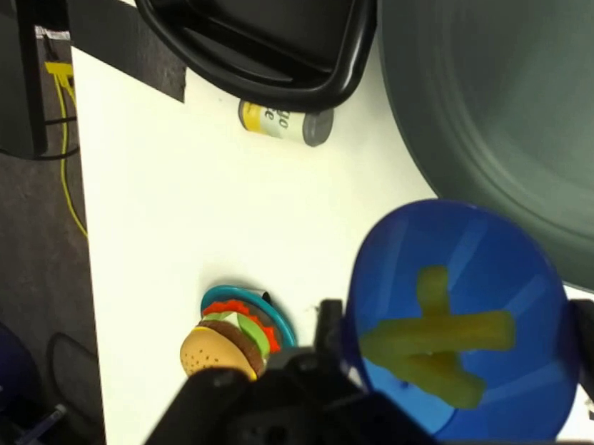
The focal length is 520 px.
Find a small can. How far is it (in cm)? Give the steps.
Pixel: (305, 127)
Opposite edges: (240, 119), (331, 129)
Size in the image = √((331 − 240)² + (129 − 119)²) = 92 px
Physical size ≈ 5.6 cm
Distance = focal length × physical size / size in the image = 520 × 5.6 / 92 = 31.7 cm
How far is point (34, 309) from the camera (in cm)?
275.3
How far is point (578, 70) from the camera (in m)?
0.25
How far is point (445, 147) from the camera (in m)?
0.28
